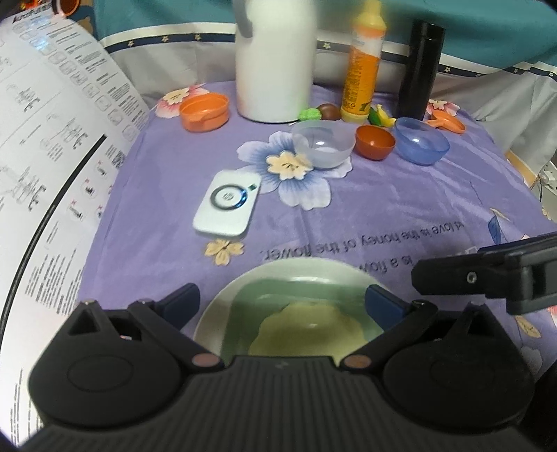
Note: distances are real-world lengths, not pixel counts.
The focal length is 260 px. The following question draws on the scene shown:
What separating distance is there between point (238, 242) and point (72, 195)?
10.39 inches

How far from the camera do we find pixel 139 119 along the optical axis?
0.492 metres

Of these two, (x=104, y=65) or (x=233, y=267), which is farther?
(x=104, y=65)

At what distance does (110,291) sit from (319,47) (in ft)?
1.856

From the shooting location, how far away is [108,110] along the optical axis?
1.296ft

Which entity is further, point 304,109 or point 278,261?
point 304,109

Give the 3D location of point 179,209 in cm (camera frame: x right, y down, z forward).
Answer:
(-12.5, -1.6, 30.3)

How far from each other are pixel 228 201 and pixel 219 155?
0.118 metres

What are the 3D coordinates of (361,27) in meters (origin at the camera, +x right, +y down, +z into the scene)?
(0.129, -0.312, 0.312)

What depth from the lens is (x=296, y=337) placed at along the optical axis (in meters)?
0.197

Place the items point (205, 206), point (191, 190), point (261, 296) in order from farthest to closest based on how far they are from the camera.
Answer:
point (191, 190) → point (205, 206) → point (261, 296)

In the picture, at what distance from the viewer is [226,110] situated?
0.420 meters

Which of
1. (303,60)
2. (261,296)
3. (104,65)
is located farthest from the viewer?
(104,65)

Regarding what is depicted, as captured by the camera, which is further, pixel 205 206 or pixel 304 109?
pixel 304 109

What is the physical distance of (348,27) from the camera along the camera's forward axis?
40.7 centimetres

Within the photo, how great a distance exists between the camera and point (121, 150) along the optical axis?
1.336 ft

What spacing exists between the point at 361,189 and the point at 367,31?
0.861 ft

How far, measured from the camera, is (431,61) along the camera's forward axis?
1.160ft

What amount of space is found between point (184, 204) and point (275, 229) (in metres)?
0.121

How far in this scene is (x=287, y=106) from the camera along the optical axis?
419 mm

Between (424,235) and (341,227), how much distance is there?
4.32 inches

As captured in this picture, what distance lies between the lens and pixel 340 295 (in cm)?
22.4

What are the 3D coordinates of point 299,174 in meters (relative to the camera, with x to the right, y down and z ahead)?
(0.026, -0.066, 0.350)
